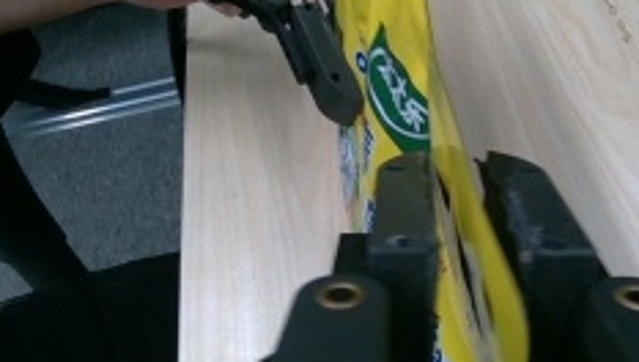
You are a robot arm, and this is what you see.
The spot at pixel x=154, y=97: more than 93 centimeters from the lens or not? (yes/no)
yes
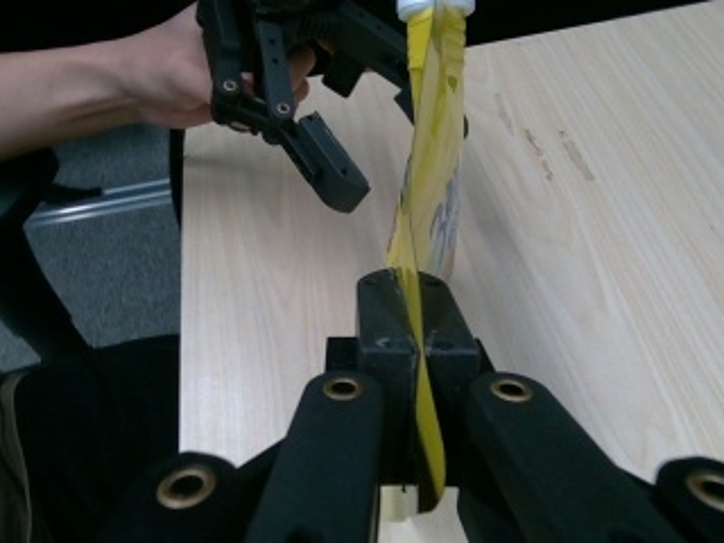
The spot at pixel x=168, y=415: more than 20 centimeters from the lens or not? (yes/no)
yes
